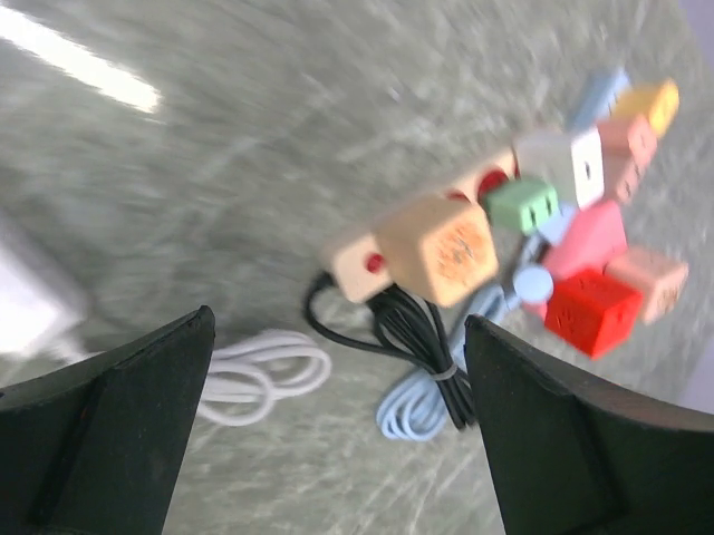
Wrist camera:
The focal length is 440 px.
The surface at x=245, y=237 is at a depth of 306 mm.
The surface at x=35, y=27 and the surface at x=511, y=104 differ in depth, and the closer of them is the surface at x=35, y=27.
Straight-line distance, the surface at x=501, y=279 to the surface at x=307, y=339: 230 mm.
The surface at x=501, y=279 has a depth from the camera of 447 mm.
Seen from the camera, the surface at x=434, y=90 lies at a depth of 347 mm.
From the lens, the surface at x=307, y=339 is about 317 mm away.
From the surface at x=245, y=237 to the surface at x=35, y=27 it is 159 mm.
